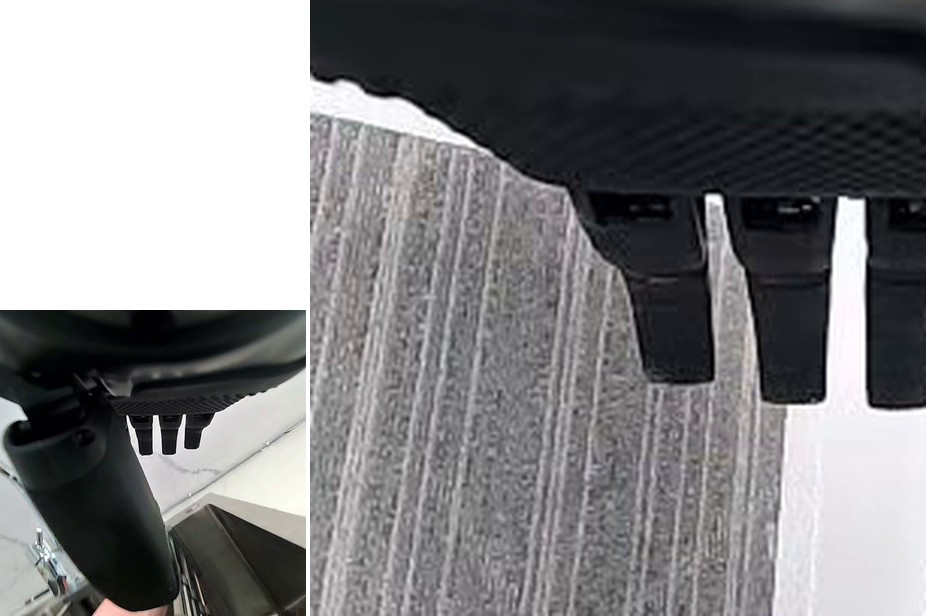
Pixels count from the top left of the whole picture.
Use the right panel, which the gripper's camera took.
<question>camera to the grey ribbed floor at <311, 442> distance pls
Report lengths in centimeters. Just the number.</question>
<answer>62.8</answer>
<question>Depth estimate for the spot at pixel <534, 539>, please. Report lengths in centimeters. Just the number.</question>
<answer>61.4</answer>
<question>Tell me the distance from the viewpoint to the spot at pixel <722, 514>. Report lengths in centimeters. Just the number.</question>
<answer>62.8</answer>
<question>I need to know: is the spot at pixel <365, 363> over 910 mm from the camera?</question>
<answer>no</answer>
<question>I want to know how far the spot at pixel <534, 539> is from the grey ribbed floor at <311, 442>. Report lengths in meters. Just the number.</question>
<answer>0.146</answer>
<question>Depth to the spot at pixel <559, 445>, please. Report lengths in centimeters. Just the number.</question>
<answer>63.6</answer>
